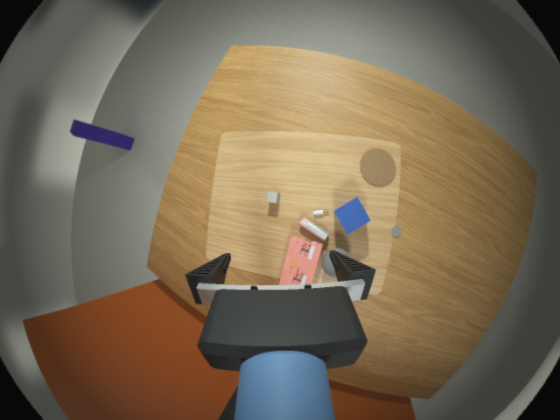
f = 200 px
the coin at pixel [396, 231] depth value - 40.0 cm
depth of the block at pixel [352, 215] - 37.9 cm
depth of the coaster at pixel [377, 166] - 41.2 cm
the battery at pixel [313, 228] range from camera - 43.6 cm
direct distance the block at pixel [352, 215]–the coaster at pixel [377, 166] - 14.2 cm
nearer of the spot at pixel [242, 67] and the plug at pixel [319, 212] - The plug at pixel [319, 212]
